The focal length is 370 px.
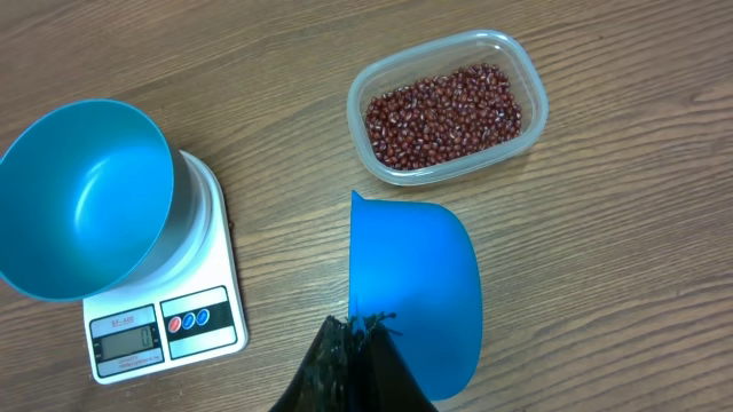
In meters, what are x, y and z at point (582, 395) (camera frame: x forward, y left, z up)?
(0.312, -0.186, -0.163)

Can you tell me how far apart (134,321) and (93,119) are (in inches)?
7.46

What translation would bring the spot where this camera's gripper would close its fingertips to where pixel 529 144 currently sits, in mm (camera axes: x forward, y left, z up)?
(202, -133, 82)

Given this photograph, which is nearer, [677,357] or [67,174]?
[677,357]

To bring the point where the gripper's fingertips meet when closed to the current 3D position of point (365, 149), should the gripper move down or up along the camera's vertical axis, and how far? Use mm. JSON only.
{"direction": "up", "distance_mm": 80}

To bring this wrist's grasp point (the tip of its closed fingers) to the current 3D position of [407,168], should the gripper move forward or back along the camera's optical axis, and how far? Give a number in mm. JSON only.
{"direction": "forward", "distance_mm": 231}

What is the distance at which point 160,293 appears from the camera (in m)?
0.352

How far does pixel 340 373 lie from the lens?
65 mm

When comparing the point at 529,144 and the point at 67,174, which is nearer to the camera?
the point at 529,144

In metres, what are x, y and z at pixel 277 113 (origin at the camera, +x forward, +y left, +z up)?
(0.407, 0.094, 0.099)

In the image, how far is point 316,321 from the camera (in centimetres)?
35.2

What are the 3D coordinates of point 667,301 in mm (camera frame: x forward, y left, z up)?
(321, -265, -85)

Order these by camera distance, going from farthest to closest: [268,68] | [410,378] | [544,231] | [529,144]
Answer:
[268,68], [544,231], [529,144], [410,378]

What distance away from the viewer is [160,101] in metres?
0.429

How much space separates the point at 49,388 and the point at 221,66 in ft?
1.240

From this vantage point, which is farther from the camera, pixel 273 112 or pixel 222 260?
pixel 273 112

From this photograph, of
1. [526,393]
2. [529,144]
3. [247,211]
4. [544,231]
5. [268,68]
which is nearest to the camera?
[529,144]

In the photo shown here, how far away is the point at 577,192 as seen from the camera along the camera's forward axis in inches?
13.83

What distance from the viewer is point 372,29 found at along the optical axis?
0.419 meters

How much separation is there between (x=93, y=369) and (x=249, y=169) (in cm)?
24.0

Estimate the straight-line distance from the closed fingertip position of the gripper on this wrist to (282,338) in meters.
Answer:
0.284

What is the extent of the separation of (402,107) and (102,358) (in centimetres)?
36.9

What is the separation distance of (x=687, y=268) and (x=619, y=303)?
68 millimetres

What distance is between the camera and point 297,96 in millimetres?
410

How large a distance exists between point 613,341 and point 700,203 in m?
0.152

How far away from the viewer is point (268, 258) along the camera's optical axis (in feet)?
1.219

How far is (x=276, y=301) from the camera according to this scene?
360 millimetres
